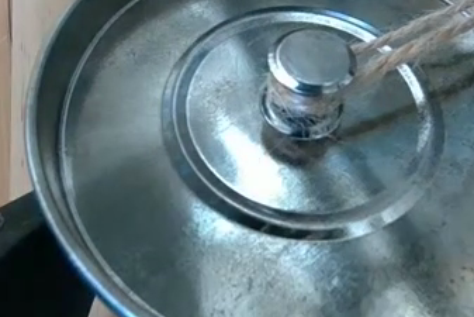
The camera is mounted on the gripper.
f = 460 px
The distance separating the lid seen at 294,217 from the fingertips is 33 mm.
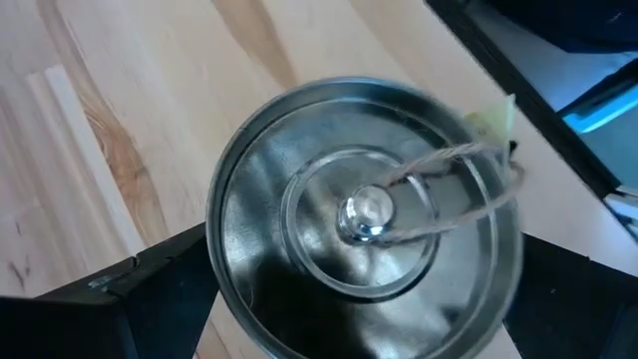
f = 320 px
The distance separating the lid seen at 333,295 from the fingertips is 24 mm.
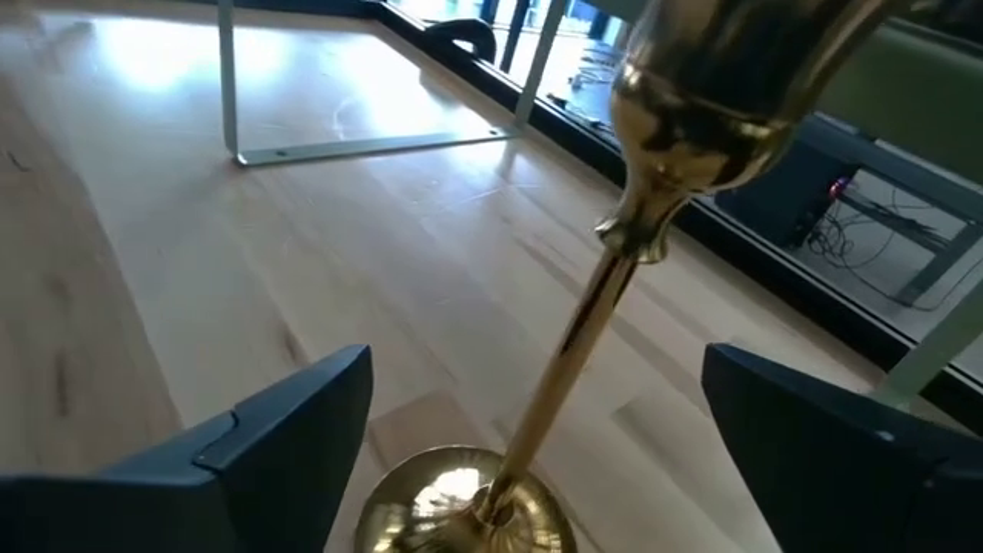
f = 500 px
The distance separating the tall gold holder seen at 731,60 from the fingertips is 73 mm.
